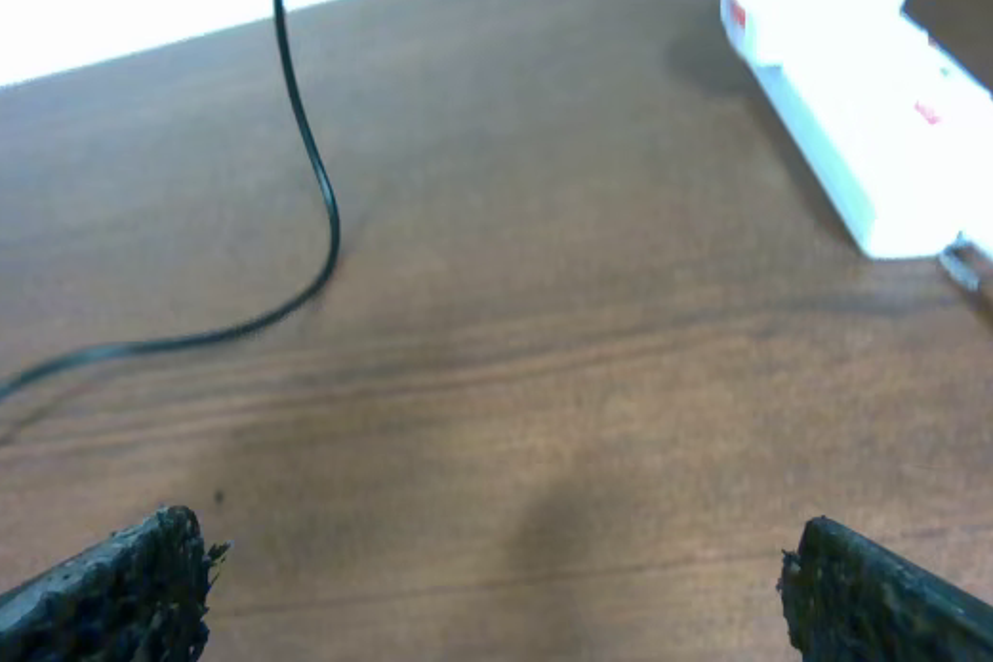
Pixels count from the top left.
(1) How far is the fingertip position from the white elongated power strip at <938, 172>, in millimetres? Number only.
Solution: 209
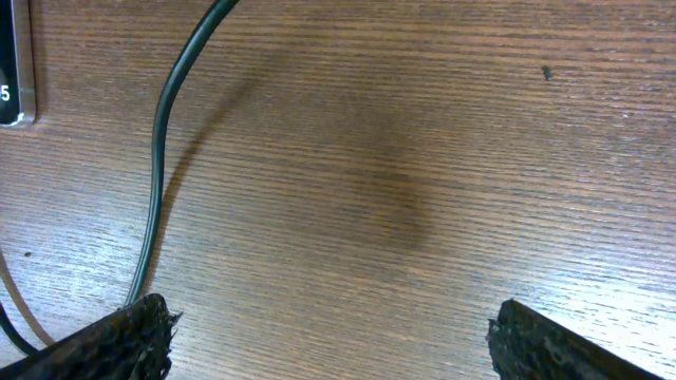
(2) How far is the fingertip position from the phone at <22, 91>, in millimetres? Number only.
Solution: 177
